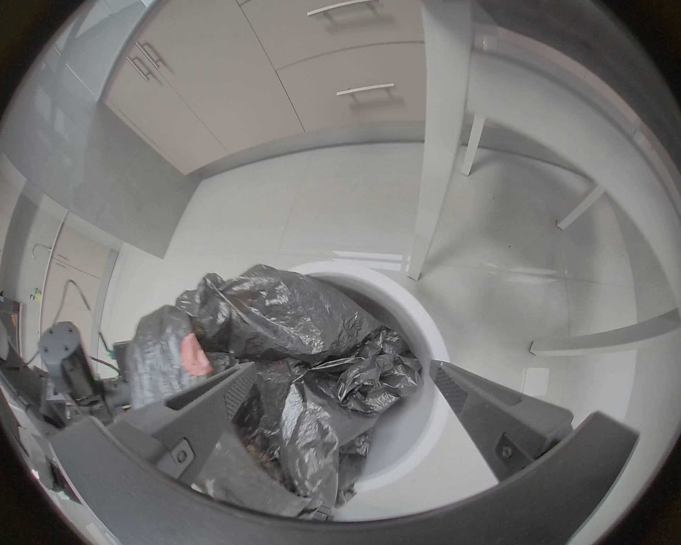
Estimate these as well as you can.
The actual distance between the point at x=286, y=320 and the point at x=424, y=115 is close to 24.0 inches.
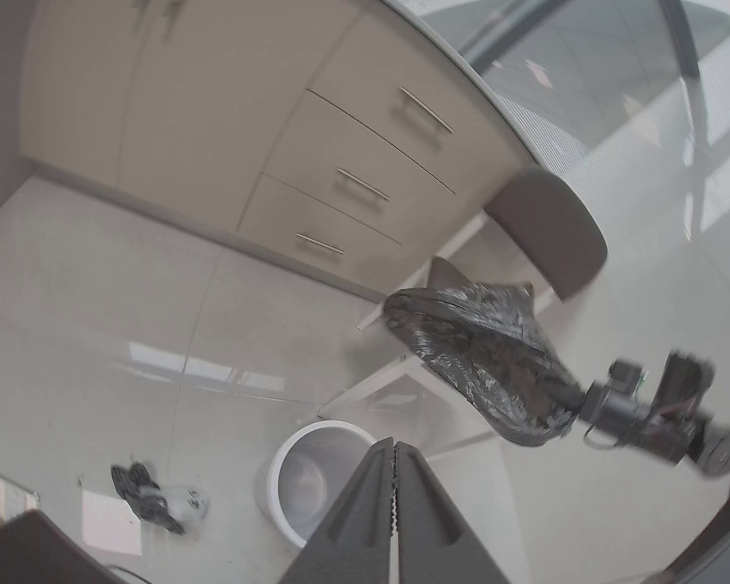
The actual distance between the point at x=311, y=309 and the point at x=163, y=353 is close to 18.6 inches.
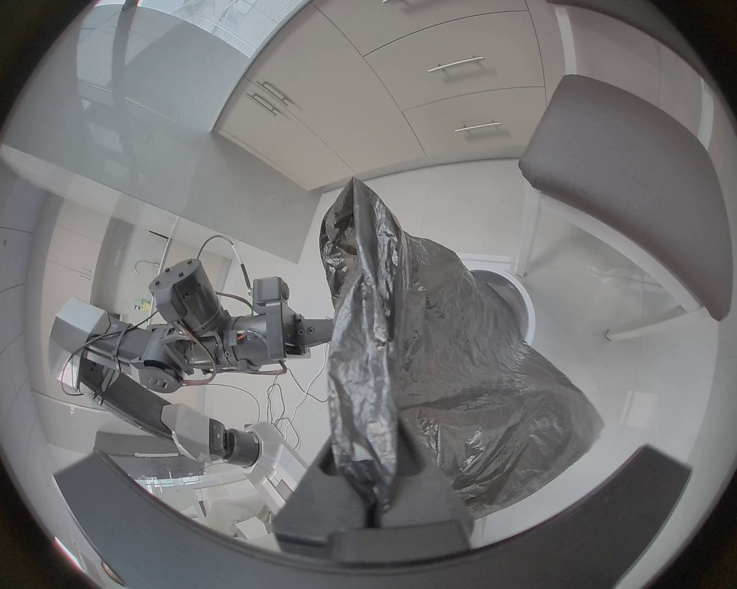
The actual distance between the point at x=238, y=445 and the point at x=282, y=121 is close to 42.6 inches.
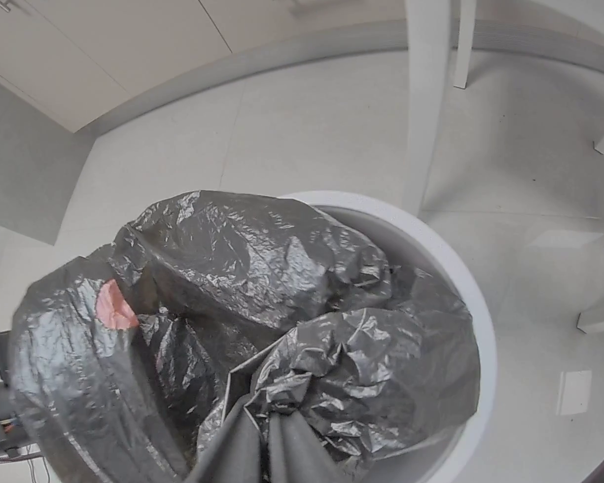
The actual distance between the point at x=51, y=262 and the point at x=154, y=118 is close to 26.6 inches.
